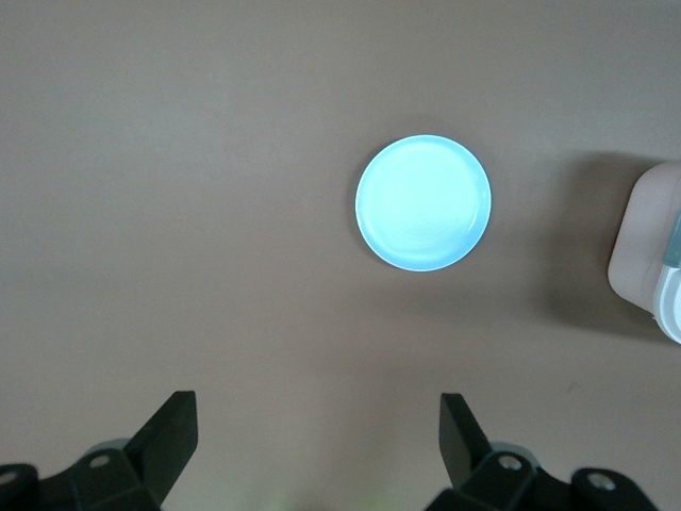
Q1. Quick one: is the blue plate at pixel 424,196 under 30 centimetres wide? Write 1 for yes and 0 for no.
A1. 1

